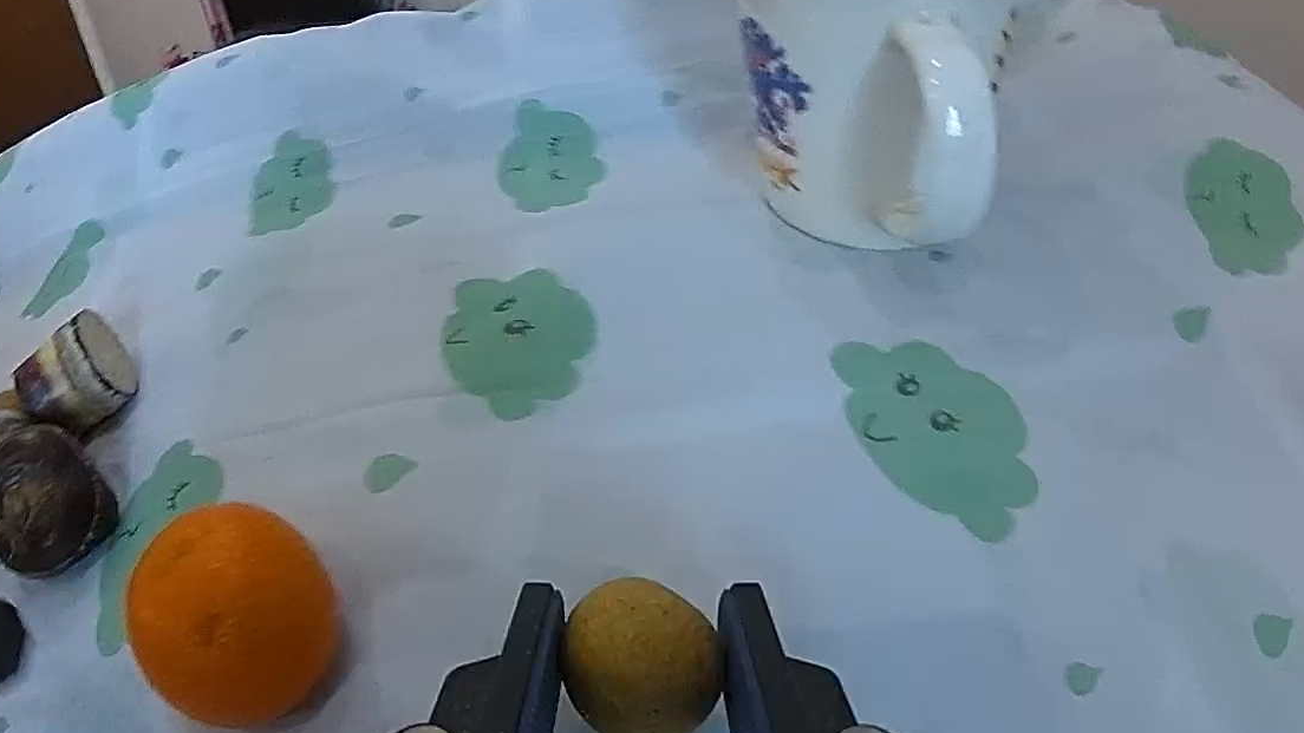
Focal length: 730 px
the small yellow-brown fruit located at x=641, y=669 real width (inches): 1
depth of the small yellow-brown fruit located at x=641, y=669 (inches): 4
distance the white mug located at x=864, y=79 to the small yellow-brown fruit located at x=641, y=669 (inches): 6
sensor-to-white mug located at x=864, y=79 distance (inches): 7
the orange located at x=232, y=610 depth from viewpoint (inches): 4
